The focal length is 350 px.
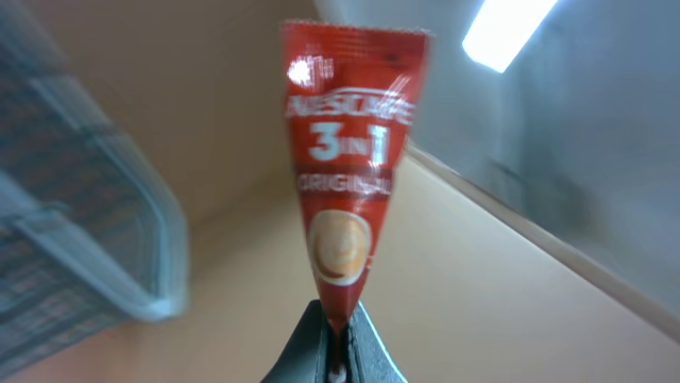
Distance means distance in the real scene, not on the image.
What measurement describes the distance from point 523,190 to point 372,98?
173.9cm

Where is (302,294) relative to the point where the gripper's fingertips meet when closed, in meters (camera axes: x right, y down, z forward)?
(-0.066, 0.164, 0.565)

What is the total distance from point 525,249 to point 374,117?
0.617 m

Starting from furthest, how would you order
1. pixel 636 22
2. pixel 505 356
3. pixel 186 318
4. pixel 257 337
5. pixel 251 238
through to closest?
pixel 636 22
pixel 251 238
pixel 186 318
pixel 257 337
pixel 505 356

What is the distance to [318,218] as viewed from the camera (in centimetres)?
7.8

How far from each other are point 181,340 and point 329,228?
0.751 m

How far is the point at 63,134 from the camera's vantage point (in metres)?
0.440

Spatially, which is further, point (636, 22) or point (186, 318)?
point (636, 22)

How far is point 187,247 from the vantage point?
0.834 meters

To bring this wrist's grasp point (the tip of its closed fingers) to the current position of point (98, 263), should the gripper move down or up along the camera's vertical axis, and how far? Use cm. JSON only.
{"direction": "down", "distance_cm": 2.9}

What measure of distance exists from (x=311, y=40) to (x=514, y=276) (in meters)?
0.598

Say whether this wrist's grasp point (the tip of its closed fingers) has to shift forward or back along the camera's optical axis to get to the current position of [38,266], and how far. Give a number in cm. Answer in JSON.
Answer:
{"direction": "forward", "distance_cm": 18.1}

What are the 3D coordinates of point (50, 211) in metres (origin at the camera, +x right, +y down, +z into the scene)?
(-0.236, 0.017, 0.281)

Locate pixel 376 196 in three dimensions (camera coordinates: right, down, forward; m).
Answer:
(0.009, 0.001, 0.079)

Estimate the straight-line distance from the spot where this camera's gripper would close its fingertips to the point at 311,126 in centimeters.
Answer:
5.2

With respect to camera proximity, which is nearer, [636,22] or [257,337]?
[257,337]

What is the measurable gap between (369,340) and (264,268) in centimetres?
70.5

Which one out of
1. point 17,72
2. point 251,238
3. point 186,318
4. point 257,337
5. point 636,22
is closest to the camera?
point 17,72

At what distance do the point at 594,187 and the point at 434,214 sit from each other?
97.0 centimetres

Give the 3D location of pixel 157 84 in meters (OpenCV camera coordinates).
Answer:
(-0.321, -0.190, 0.615)

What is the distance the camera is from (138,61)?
1.909 ft

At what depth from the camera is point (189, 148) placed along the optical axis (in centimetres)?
71.1

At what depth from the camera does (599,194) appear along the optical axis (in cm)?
128.6

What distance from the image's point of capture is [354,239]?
77 mm

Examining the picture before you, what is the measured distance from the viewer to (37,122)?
422 mm

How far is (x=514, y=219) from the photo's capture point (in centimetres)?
64.6

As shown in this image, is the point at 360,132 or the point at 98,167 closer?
the point at 360,132
